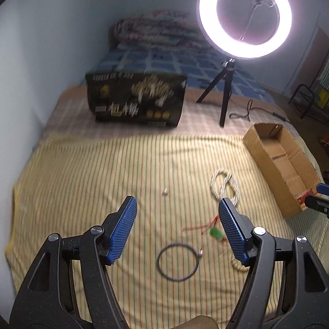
The camera is separated from the spot at pixel (277, 64) by 1284 millimetres.
The camera is separated from the spot at pixel (271, 68) by 1353 millimetres.
The camera is separated from the yellow striped cloth at (100, 177) by 300 millimetres.
The camera is separated from the spot at pixel (72, 107) by 422 millimetres.
The camera is separated from the green charm at (214, 232) by 263 millimetres.
The camera is separated from the loose bead at (165, 192) by 301 millimetres.
